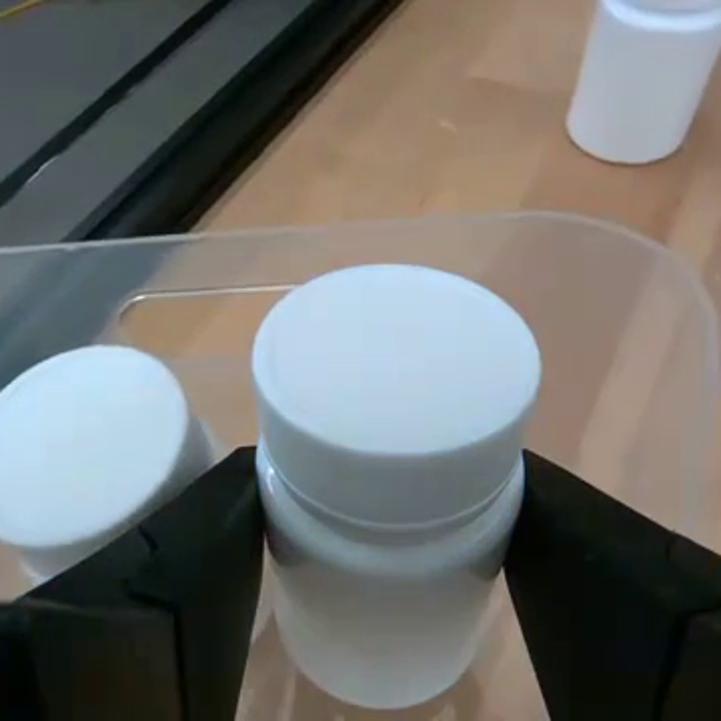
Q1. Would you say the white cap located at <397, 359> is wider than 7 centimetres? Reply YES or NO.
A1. NO.

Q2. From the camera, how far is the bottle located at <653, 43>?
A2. 19.1 centimetres.

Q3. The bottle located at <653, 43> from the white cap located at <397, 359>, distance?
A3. 17.4 centimetres.

